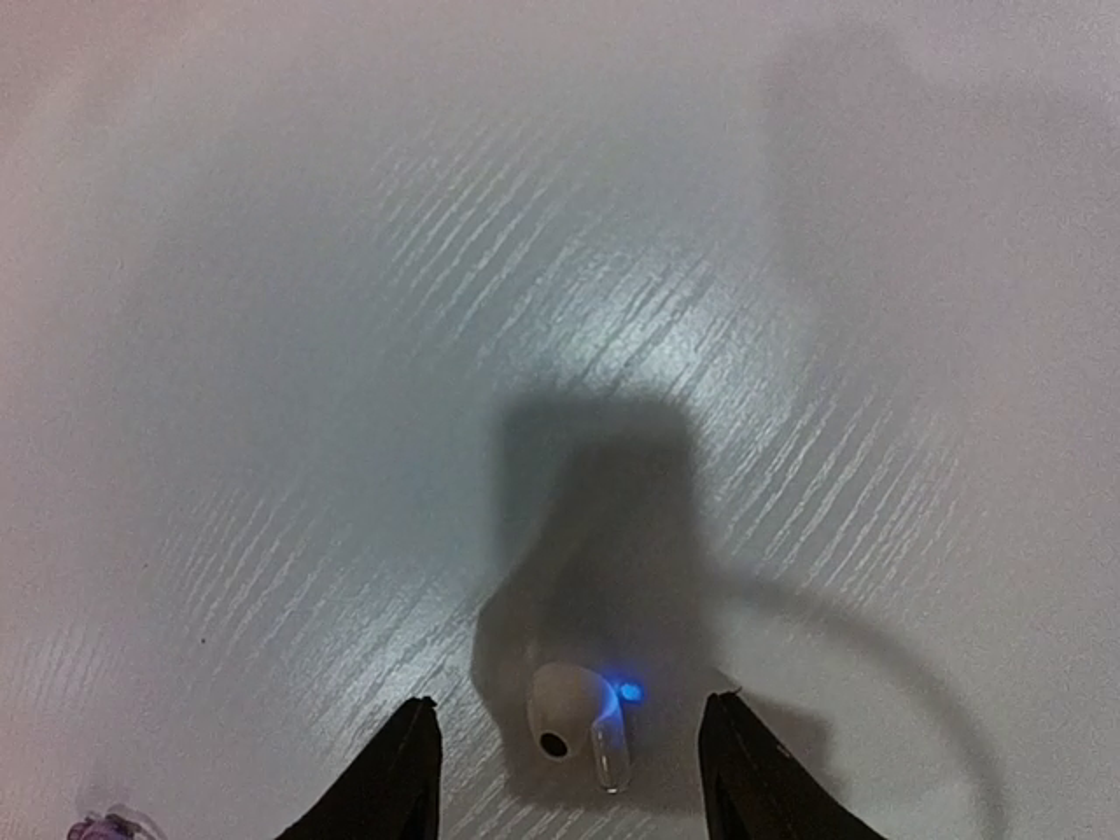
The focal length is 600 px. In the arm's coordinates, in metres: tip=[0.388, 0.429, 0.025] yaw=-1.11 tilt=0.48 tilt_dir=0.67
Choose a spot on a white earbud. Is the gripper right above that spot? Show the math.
White earbud: pixel (567, 714)
Where the gripper would land: (575, 700)
Error right in the image: about -0.002 m
Error up in the image: about -0.004 m
Image right, in the arm's axes = (cos(yaw), sin(yaw)) = (cos(-1.11), sin(-1.11)) = (0.445, -0.896)
Image up, in the arm's axes = (-sin(yaw), cos(yaw)) = (0.896, 0.445)
Move = error right * image right + error up * image up = -0.002 * (0.445, -0.896) + (-0.004) * (0.896, 0.445) = (-0.004, 0.000) m
Target = tip + move = (0.388, 0.429) + (-0.004, 0.000) = (0.384, 0.429) m
Distance to move = sqrt((-0.004)^2 + 0.000^2) = 0.004 m
Lined up (within 0.02 m)? 0.004 < 0.02, so yes
